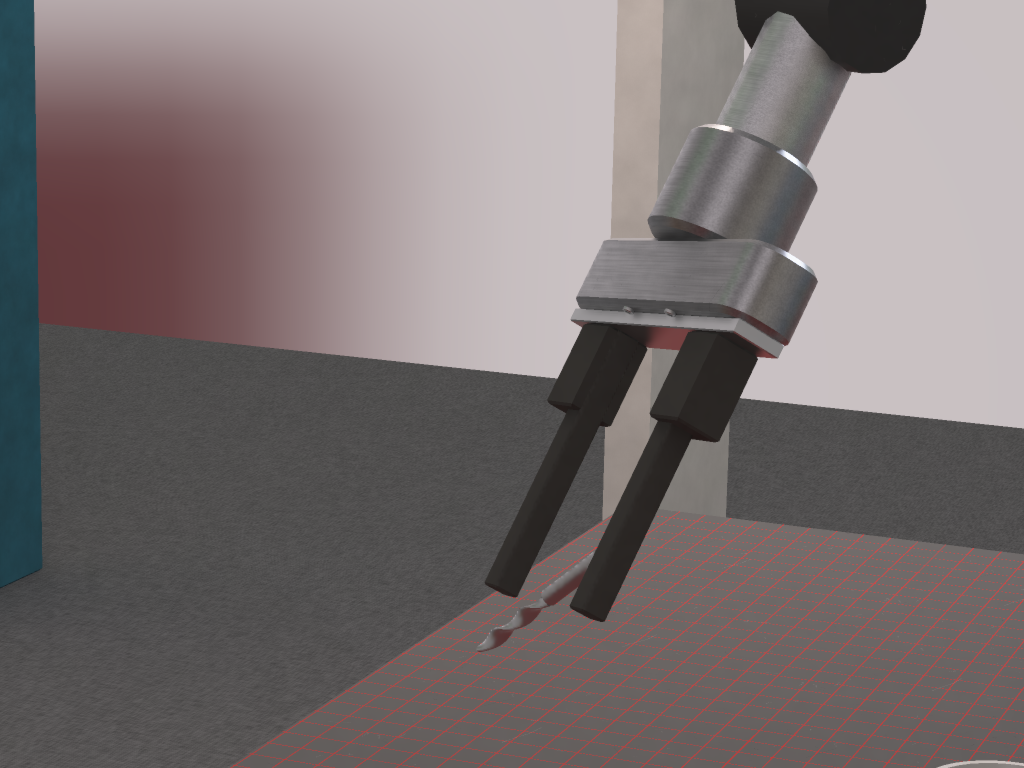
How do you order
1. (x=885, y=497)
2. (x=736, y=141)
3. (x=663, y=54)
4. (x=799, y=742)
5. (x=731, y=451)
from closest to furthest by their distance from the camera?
1. (x=736, y=141)
2. (x=799, y=742)
3. (x=663, y=54)
4. (x=885, y=497)
5. (x=731, y=451)

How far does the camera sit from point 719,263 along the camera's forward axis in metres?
1.047

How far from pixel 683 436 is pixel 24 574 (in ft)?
11.918

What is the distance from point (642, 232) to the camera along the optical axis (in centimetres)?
276.3

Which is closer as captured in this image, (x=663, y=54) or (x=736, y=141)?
(x=736, y=141)

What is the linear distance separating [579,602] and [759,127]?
0.202m

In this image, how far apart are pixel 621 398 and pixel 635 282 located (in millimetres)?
51

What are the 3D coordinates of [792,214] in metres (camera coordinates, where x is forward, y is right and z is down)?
(1.083, 0.109, -0.066)

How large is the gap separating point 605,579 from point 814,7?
0.787ft

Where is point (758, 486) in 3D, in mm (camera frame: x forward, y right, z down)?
(5270, 468, 195)

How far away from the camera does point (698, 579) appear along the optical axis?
5.471 feet

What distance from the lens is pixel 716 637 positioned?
1.555m

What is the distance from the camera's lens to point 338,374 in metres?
6.180

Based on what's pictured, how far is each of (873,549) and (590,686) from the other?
13.31 inches

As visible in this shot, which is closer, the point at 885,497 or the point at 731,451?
the point at 885,497

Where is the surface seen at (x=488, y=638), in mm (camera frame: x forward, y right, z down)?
(1091, -9, 100)

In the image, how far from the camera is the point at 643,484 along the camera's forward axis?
3.409 feet

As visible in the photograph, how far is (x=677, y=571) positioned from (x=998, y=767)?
563mm

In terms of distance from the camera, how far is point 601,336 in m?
1.116

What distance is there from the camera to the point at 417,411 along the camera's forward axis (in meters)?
5.834

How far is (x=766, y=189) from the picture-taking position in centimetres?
107.4

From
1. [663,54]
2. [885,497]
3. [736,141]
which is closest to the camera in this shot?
[736,141]

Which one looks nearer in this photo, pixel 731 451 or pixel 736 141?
pixel 736 141
